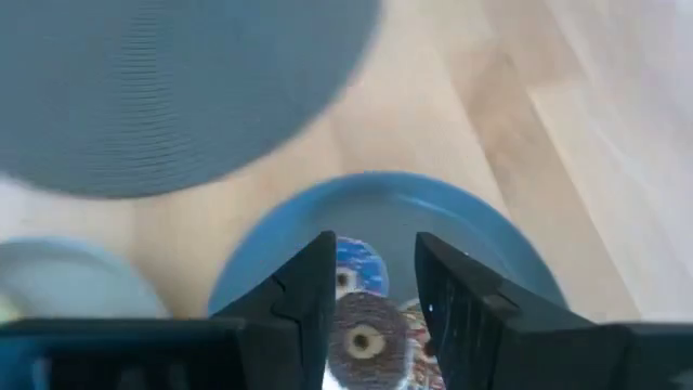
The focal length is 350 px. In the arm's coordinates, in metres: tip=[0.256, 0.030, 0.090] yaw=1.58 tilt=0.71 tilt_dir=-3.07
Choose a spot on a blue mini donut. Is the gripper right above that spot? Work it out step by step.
Blue mini donut: pixel (357, 265)
Spot straight below the gripper: (374, 283)
Offset right in the picture ~ -0.009 m
Offset up in the picture ~ 0.009 m
Picture right, in the arm's axes = (cos(yaw), sin(yaw)) = (cos(1.58), sin(1.58)) = (-0.009, 1.000)
Picture up, in the arm's axes = (-sin(yaw), cos(yaw)) = (-1.000, -0.009)
Move = offset right * picture right + offset up * picture up = -0.009 * (-0.009, 1.000) + 0.009 * (-1.000, -0.009) = (-0.009, -0.009) m
Goal = tip + move = (0.256, 0.030) + (-0.009, -0.009) = (0.247, 0.021) m
Distance to move = sqrt((-0.009)**2 + (-0.009)**2) = 0.013 m
Lined up (within 0.02 m)? 0.013 < 0.02, so yes
